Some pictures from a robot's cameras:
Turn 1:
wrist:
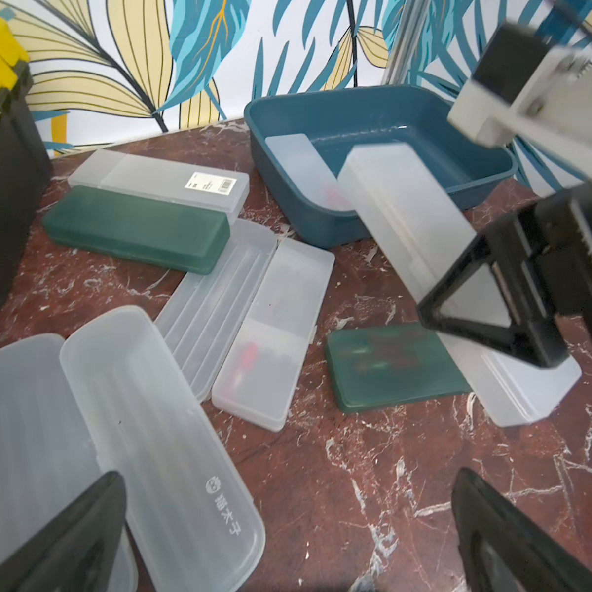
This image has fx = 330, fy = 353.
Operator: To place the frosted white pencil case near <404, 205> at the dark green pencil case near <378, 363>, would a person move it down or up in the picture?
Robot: down
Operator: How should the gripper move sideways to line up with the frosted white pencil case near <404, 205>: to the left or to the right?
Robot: right
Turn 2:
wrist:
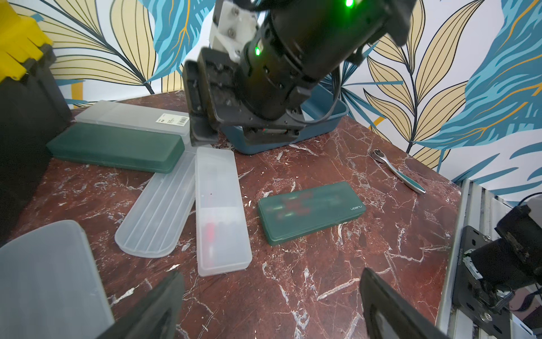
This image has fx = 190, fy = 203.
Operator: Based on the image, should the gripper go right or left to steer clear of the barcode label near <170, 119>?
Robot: right
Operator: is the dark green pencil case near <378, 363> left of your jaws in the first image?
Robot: no
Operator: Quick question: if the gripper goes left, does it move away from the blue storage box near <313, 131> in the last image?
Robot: yes
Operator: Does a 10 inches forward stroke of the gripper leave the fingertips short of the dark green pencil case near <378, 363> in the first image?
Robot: no
